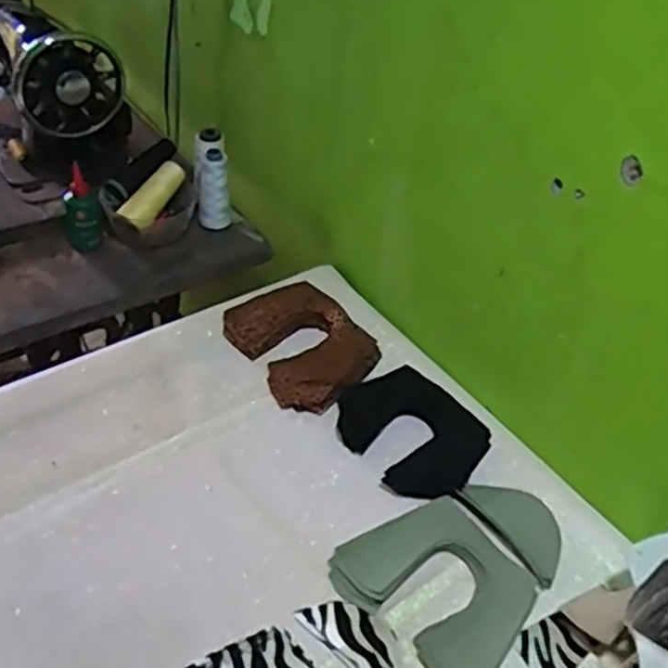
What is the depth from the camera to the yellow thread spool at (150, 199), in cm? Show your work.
Edge pixels: (182, 168), (128, 223)
Real span across the line of sight ≈ 10.4 cm
Span in the image = √((182 − 128)² + (223 − 168)²) = 77 px
Focal length ≈ 730 px
Distance from the camera = focal length × real span ÷ span in the image = 730 × 10.4 ÷ 77 = 98.6 cm
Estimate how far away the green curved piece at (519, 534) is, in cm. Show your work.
Edge pixels: (460, 490), (551, 584)
Real span across the line of sight ≈ 12.9 cm
Span in the image = √((551 − 460)² + (584 − 490)²) = 131 px
Distance from the camera = focal length × real span ÷ span in the image = 730 × 12.9 ÷ 131 = 71.9 cm
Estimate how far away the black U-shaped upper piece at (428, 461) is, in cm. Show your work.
Edge pixels: (346, 389), (462, 488)
Real span across the line of sight ≈ 16.5 cm
Span in the image = √((462 − 346)² + (488 − 389)²) = 153 px
Distance from the camera = focal length × real span ÷ span in the image = 730 × 16.5 ÷ 153 = 78.7 cm
